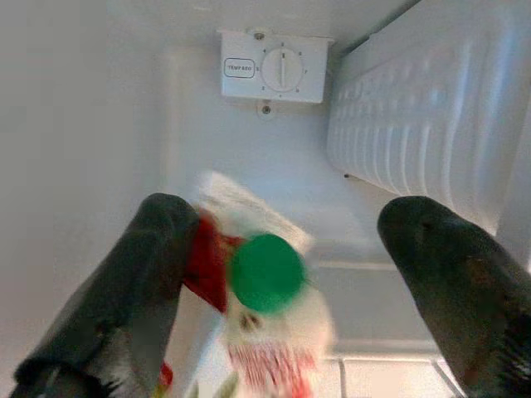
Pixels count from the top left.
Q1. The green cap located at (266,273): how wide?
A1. 2.2 centimetres

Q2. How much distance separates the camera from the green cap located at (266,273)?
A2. 9.8 centimetres

